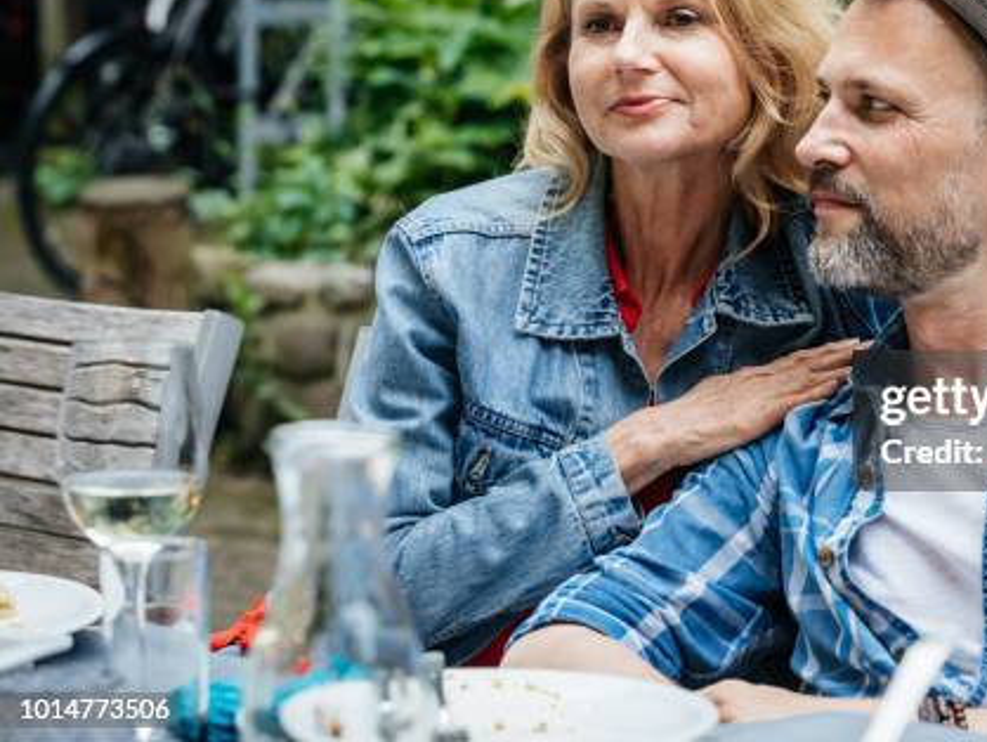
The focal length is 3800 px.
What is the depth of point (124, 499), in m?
2.068
